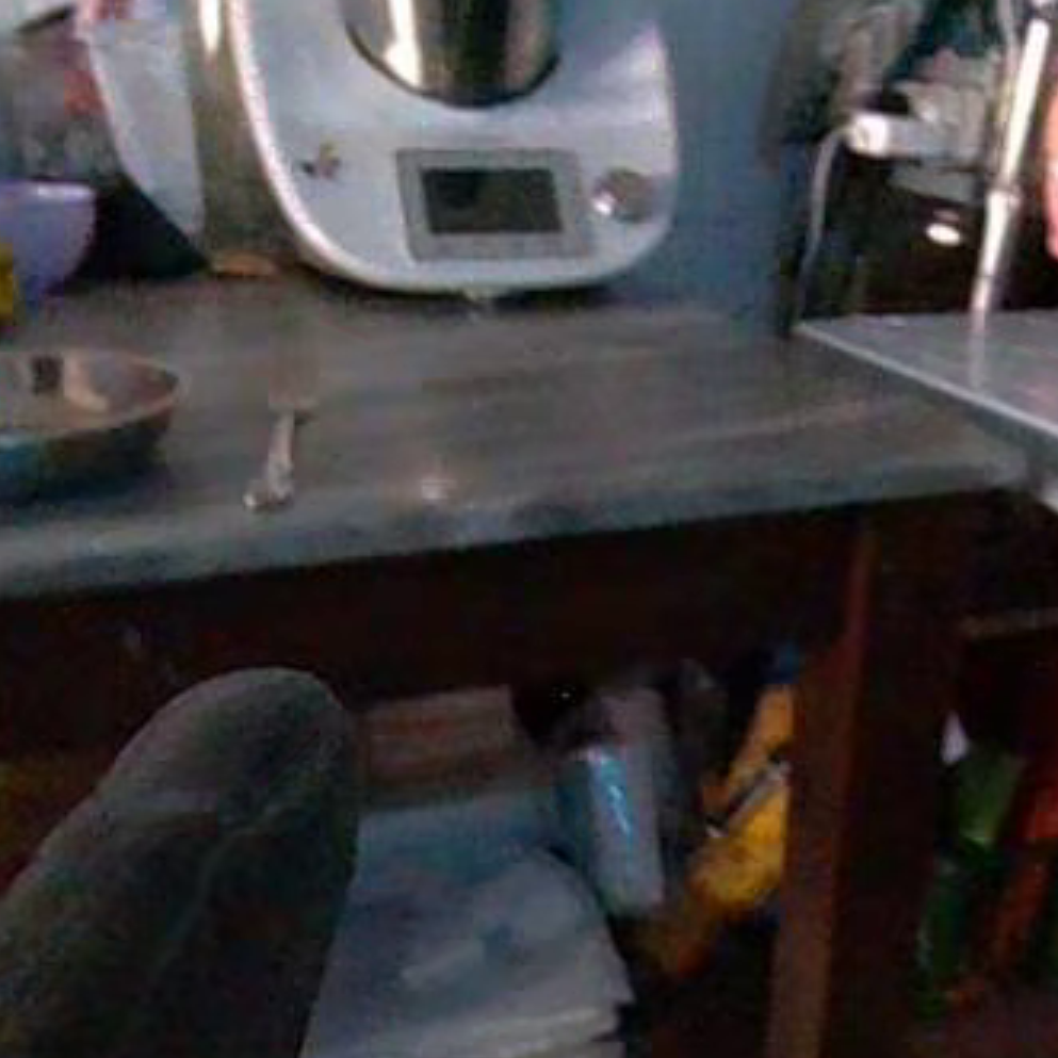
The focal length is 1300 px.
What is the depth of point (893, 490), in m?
0.575
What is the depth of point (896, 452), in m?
0.599
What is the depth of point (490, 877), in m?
1.053
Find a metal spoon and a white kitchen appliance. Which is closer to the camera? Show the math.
Metal spoon: at (270, 490), depth ≈ 52.3 cm
White kitchen appliance: at (455, 78), depth ≈ 85.3 cm
Depths: 52.3 < 85.3
Answer: metal spoon
